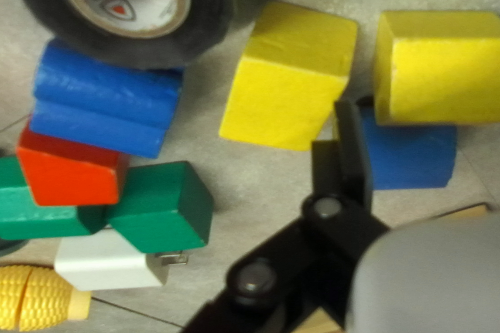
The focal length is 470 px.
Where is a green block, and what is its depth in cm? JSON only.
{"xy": [160, 216], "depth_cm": 21.4}
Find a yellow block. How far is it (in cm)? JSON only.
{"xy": [293, 69], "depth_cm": 13.9}
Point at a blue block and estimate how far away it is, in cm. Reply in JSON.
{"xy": [104, 108], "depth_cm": 14.4}
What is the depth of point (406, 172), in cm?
18.8
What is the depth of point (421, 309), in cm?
6.9
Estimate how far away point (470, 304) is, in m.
0.068
